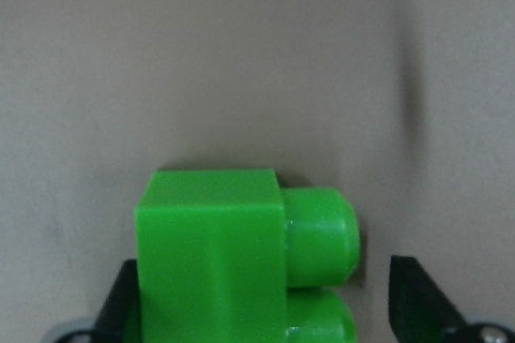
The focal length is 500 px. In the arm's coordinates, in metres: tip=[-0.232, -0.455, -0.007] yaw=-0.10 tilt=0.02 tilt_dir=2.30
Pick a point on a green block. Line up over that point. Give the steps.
Green block: at (227, 240)
Going straight down, the gripper lands at: (267, 278)
Offset right in the picture ≈ -0.012 m
Offset up in the picture ≈ 0.025 m
Picture right, in the arm's axes = (cos(yaw), sin(yaw)) = (cos(-0.10), sin(-0.10)) = (0.995, -0.100)
Picture up, in the arm's axes = (-sin(yaw), cos(yaw)) = (0.100, 0.995)
Move = offset right × picture right + offset up × picture up = -0.012 × (0.995, -0.100) + 0.025 × (0.100, 0.995) = (-0.009, 0.026) m
New position = tip + move = (-0.232, -0.455) + (-0.009, 0.026) = (-0.241, -0.429) m
Distance to move = √((-0.009)² + 0.026²) = 0.028 m
Lined up before the move (within 0.02 m)? 0.028 ≥ 0.02, so no
